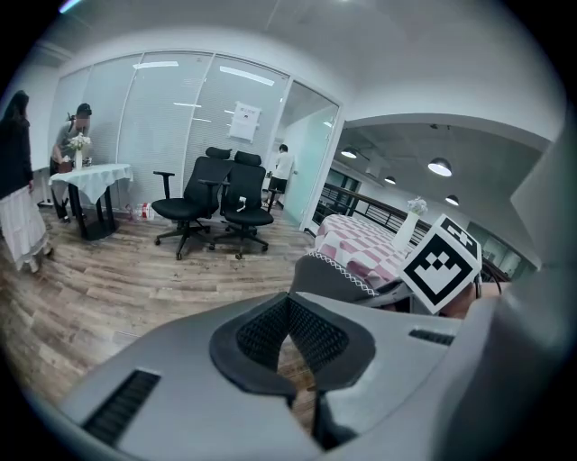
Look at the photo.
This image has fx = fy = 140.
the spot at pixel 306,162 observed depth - 2.58 m
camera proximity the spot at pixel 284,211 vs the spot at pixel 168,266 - the spot at pixel 168,266
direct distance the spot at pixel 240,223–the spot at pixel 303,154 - 2.28 m
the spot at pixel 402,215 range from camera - 1.22 m
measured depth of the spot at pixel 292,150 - 3.23 m
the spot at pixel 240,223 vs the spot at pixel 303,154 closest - the spot at pixel 240,223
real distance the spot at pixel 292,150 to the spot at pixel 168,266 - 3.47 m
